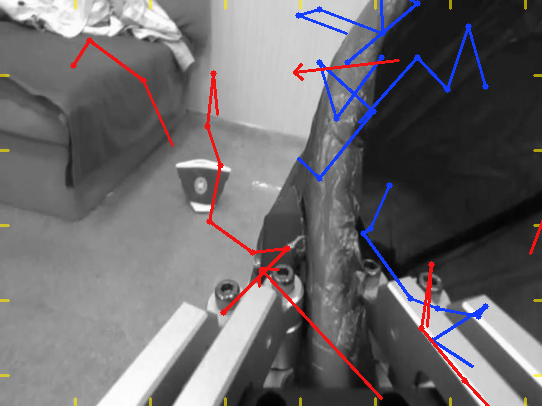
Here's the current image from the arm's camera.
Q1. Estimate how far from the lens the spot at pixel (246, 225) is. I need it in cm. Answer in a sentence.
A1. The depth of the spot at pixel (246, 225) is 82.9 centimeters.

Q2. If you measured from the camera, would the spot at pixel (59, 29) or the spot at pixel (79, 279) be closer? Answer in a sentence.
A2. Between the spot at pixel (59, 29) and the spot at pixel (79, 279), the one that comes first in depth is the spot at pixel (79, 279).

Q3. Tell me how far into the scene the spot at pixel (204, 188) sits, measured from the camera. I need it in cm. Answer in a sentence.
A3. Measured from the camera, the spot at pixel (204, 188) is 80.8 centimeters away.

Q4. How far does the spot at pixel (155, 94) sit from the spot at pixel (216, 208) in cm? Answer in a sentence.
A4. The distance separating the spot at pixel (216, 208) and the spot at pixel (155, 94) is roughly 33.5 centimeters.

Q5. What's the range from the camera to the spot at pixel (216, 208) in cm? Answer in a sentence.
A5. Measured from the camera, the spot at pixel (216, 208) is 85.6 centimeters away.

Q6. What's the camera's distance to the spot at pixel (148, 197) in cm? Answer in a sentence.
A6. Judging by eye, the spot at pixel (148, 197) is 82.1 centimeters from the camera.

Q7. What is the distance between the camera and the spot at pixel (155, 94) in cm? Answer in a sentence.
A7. The depth of the spot at pixel (155, 94) is 86.9 centimeters.

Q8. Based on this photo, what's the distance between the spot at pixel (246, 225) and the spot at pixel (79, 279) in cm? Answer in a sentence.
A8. distance from the spot at pixel (246, 225) to the spot at pixel (79, 279) is roughly 42.3 centimeters

